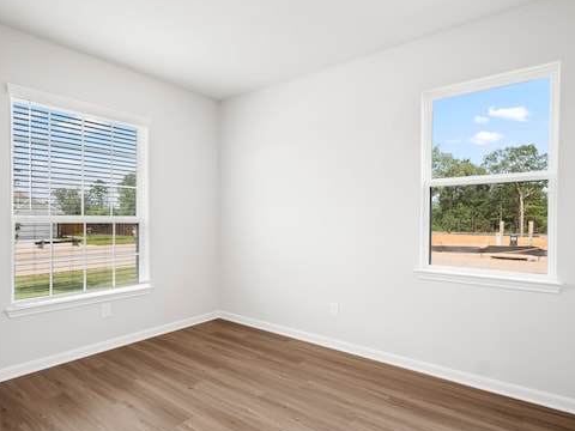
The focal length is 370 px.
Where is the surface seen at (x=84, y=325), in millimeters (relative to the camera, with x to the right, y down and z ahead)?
(-1871, 1010, 3301)

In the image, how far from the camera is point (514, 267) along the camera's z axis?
8.92ft

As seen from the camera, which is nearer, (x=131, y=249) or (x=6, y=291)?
(x=6, y=291)

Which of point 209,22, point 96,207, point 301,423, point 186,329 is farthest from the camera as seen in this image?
point 186,329

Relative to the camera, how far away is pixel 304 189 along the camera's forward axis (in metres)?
3.82

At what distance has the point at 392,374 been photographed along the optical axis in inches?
117

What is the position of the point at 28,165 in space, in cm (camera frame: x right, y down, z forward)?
(-215, -41, 299)

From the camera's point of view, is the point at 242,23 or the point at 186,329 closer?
the point at 242,23

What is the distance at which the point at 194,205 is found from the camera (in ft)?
14.2

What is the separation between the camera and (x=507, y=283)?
8.68 ft

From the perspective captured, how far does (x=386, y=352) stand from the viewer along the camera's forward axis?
3.22m

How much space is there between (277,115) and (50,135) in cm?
218

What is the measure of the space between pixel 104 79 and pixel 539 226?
3869 millimetres

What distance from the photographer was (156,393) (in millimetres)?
2601

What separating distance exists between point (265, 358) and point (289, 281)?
91 cm

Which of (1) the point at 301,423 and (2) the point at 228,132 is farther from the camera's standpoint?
(2) the point at 228,132

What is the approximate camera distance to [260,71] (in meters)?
3.71

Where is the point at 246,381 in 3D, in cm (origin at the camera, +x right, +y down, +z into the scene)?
(-33, 130, 283)

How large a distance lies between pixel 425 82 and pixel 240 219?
8.13 feet

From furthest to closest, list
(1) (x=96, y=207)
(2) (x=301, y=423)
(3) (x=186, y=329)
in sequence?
1. (3) (x=186, y=329)
2. (1) (x=96, y=207)
3. (2) (x=301, y=423)

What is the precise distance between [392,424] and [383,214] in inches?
64.7

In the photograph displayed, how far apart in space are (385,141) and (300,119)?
1014 millimetres

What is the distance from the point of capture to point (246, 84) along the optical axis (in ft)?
13.3
